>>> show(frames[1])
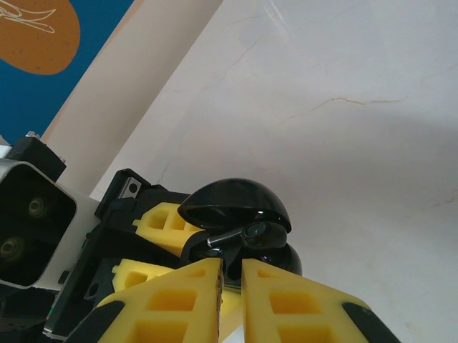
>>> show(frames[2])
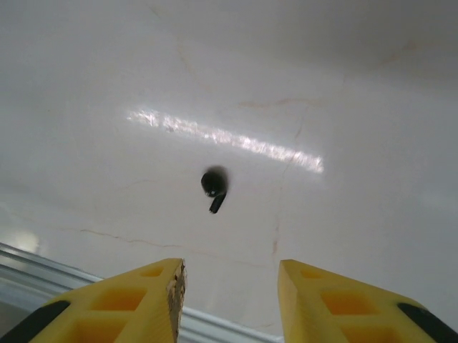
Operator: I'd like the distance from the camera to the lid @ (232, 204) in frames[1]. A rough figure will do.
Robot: The distance from the camera to the lid @ (232, 204) in frames[1] comes out to 100 millimetres.
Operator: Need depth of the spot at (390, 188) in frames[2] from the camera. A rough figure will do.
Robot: The distance from the camera to the spot at (390, 188) in frames[2] is 161 millimetres.
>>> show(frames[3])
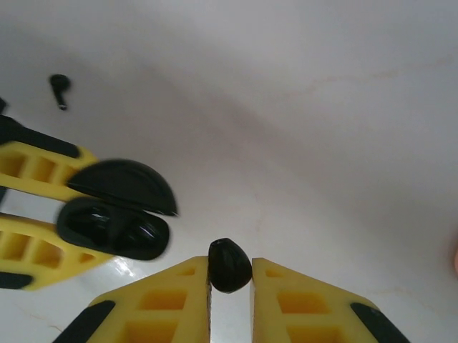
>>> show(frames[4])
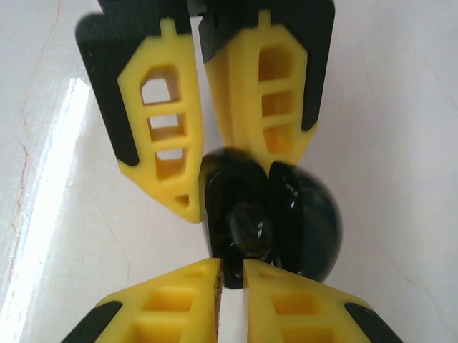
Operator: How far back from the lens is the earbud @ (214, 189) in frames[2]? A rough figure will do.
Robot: Seen from the camera, the earbud @ (214, 189) in frames[2] lies at a depth of 181 millimetres.
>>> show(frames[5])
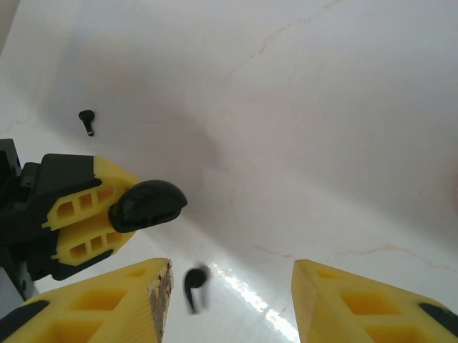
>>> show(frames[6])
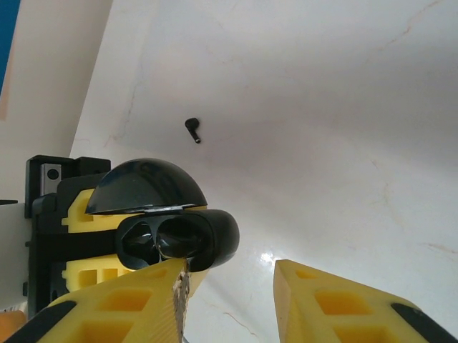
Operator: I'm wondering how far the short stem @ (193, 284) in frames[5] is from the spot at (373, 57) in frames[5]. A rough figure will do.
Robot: The segment joining the spot at (373, 57) in frames[5] and the short stem @ (193, 284) in frames[5] has a length of 203 millimetres.
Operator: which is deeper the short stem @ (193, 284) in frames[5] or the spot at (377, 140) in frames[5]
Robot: Depth comparison of the short stem @ (193, 284) in frames[5] and the spot at (377, 140) in frames[5]: the farther is the short stem @ (193, 284) in frames[5].
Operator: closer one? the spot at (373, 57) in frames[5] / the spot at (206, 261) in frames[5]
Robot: Between the spot at (373, 57) in frames[5] and the spot at (206, 261) in frames[5], the one that comes first in depth is the spot at (373, 57) in frames[5].
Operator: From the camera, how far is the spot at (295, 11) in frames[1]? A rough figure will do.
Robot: The estimated depth of the spot at (295, 11) in frames[1] from the camera is 435 millimetres.
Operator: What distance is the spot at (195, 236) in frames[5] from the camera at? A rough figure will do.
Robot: Judging by eye, the spot at (195, 236) in frames[5] is 227 millimetres from the camera.
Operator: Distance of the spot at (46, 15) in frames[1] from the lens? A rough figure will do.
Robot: Seen from the camera, the spot at (46, 15) in frames[1] lies at a depth of 511 millimetres.
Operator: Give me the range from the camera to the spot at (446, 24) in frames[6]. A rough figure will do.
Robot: Looking through the camera, the spot at (446, 24) in frames[6] is about 184 millimetres away.
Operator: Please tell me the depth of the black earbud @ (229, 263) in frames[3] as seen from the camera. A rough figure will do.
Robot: The camera sees the black earbud @ (229, 263) in frames[3] at a depth of 83 millimetres.
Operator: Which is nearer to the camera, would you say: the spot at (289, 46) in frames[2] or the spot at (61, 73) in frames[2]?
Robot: Of the spot at (289, 46) in frames[2] and the spot at (61, 73) in frames[2], the shallower in depth is the spot at (289, 46) in frames[2].
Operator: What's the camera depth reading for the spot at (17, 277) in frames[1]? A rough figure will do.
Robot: The spot at (17, 277) in frames[1] sits 114 millimetres from the camera.
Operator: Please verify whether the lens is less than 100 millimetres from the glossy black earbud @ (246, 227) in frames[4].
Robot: Yes.
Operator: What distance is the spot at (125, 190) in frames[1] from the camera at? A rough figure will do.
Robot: Looking through the camera, the spot at (125, 190) in frames[1] is about 175 millimetres away.
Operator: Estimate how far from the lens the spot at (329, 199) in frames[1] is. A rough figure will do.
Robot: The distance from the camera to the spot at (329, 199) in frames[1] is 270 millimetres.
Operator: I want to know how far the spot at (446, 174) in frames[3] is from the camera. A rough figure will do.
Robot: Looking through the camera, the spot at (446, 174) in frames[3] is about 207 millimetres away.
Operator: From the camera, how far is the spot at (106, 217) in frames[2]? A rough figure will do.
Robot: The spot at (106, 217) in frames[2] has a depth from the camera of 233 millimetres.
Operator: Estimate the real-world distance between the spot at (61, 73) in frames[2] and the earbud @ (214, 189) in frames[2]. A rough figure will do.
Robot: The distance from the spot at (61, 73) in frames[2] to the earbud @ (214, 189) in frames[2] is 118 millimetres.
